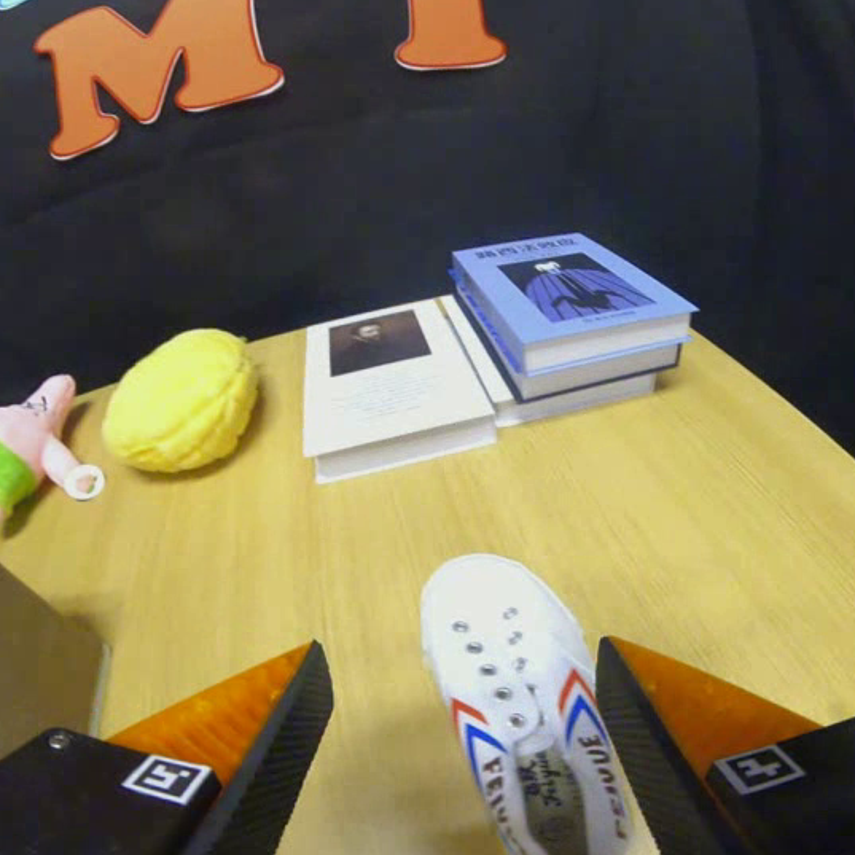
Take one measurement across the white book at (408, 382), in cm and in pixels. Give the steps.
Actual size ≈ 16.1 cm
Edge pixels: (305, 407), (473, 367)
Size in the image = √((473 - 305)² + (407 - 367)²) = 173 px
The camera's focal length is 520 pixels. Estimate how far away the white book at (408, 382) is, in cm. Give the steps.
Distance from the camera = focal length · actual size / size in the image = 520 · 16.1 / 173 = 48.4 cm
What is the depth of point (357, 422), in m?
0.44
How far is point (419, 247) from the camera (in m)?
0.73
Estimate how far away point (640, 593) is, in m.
0.30
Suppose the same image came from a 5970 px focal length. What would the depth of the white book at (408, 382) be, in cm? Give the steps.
Distance from the camera = focal length · actual size / size in the image = 5970 · 16.1 / 173 = 555.6 cm
